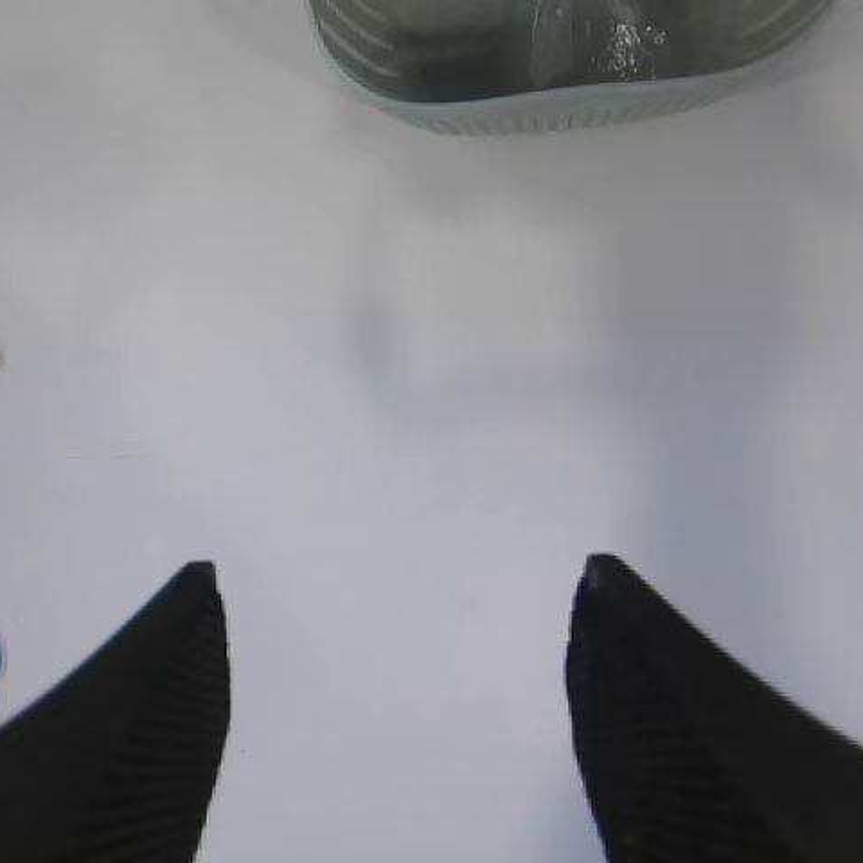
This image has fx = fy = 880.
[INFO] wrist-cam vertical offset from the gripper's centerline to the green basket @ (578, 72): Up by 0.05 m
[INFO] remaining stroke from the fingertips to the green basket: 0.25 m
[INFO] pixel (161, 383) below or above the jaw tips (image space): Above
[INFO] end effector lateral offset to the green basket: Right by 0.07 m
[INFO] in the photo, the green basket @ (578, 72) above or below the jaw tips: Above
